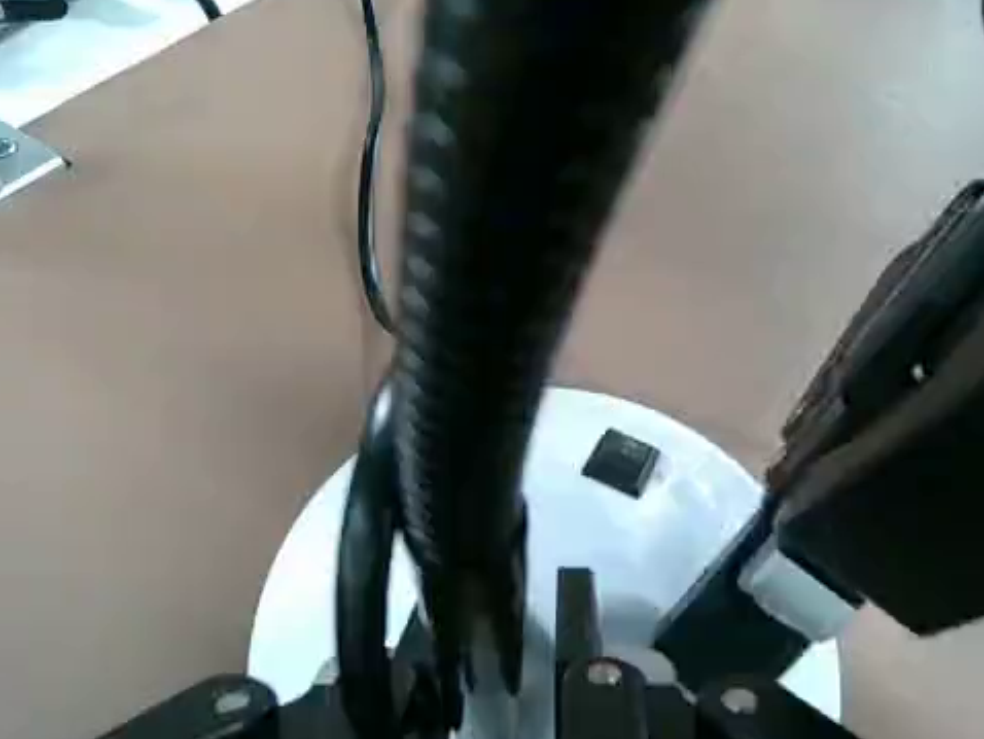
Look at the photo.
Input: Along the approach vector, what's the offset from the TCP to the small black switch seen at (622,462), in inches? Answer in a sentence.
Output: Looking down the gripper's axis, the fingertips are behind the small black switch seen at (622,462) by 2.5 in.
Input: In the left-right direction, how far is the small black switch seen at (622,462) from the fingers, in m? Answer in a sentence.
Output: Taken left-right from the claw, the small black switch seen at (622,462) is located 0.024 m right.
